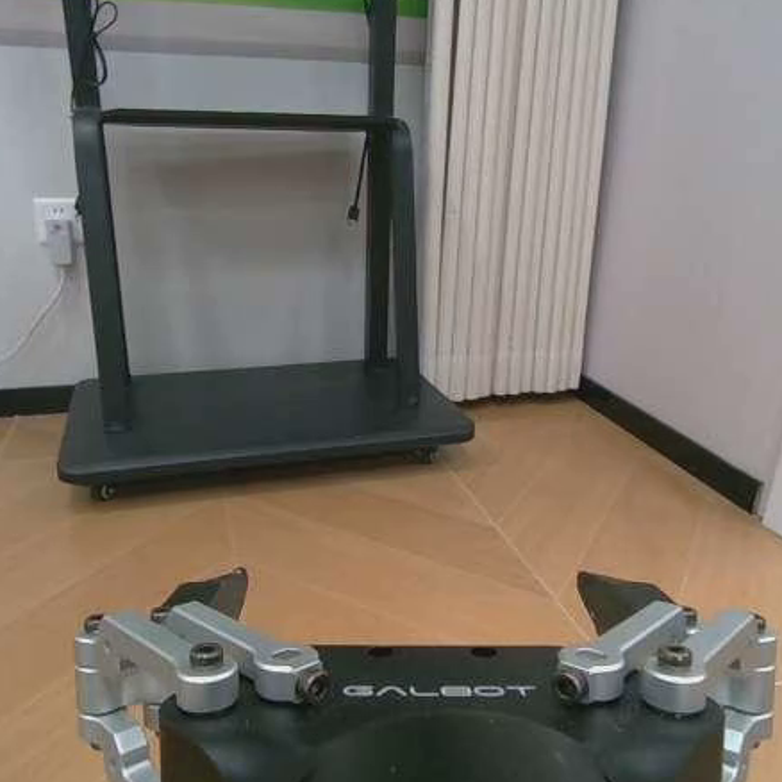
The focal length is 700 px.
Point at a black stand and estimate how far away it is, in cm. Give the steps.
Location: (145, 427)
Edge pixels: (86, 244), (415, 244)
Apparent size = 415 − 86 = 329 px
Physical size ≈ 55.0 cm
Distance = focal length × physical size / apparent size = 700 × 55.0 / 329 = 117.0 cm
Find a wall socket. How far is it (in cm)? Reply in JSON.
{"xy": [45, 206], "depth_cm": 131.8}
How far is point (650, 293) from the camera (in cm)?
136.4
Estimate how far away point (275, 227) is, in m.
1.45
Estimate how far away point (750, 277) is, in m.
1.12
